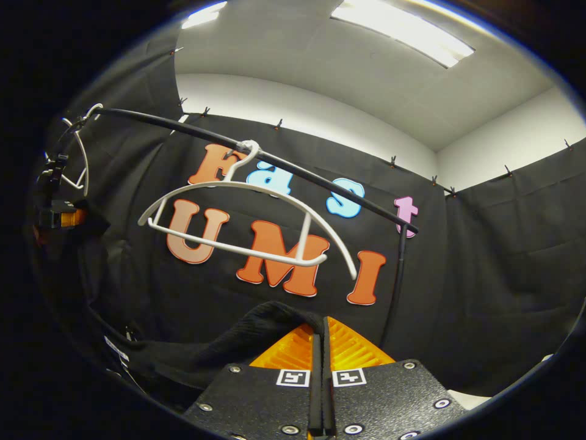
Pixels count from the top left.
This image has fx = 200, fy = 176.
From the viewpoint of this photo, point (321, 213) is 100cm away.
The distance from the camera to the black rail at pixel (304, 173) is 36cm.
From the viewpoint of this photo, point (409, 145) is 211cm away.
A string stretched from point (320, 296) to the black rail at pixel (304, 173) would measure 66cm.
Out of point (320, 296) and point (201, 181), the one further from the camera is point (201, 181).
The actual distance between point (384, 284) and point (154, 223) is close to 96cm.
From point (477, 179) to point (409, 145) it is 106cm.
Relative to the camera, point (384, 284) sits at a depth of 84cm.
